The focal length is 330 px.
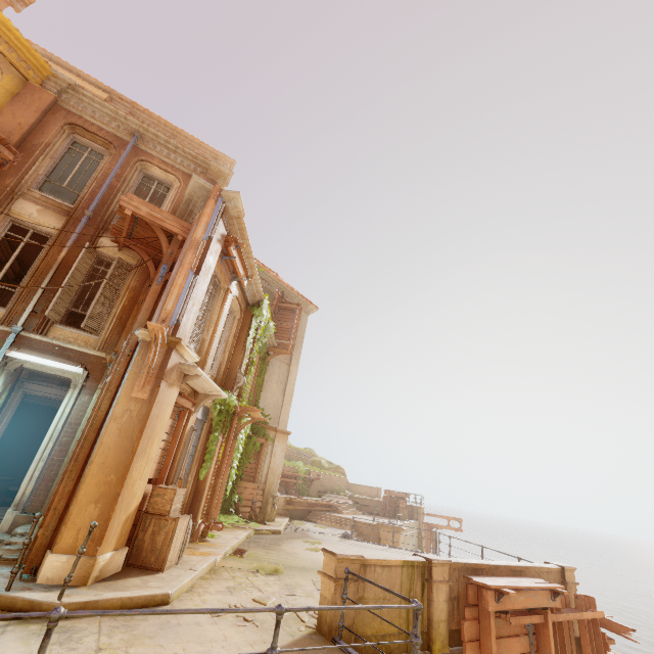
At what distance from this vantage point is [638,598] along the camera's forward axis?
58188 millimetres

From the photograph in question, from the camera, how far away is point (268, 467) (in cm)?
1761

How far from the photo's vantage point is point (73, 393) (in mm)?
9039

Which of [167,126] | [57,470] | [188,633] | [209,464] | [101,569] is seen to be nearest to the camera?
[188,633]

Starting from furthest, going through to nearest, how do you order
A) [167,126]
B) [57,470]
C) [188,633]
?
[167,126] → [57,470] → [188,633]

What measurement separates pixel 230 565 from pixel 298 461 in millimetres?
19567

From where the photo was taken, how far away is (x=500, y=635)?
6.97m

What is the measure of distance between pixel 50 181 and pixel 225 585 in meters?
12.8

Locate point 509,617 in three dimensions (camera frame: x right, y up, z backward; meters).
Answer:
(3.88, -6.19, -6.96)

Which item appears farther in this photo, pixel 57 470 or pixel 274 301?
pixel 274 301

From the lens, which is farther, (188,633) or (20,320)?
(20,320)

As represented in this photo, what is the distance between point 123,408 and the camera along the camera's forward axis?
6602mm

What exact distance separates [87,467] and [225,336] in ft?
23.1

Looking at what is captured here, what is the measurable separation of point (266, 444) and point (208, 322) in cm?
955

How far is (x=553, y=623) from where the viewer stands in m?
7.72

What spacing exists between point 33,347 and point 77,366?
118cm

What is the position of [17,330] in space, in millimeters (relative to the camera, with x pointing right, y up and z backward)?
(-8065, -93, -8531)

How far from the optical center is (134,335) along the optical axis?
727cm

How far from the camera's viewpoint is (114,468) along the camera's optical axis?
6.21m

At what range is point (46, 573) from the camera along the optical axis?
17.6 feet

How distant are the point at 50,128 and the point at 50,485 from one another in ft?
36.0

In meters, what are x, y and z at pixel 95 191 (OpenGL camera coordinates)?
(-7.66, 4.48, -10.83)
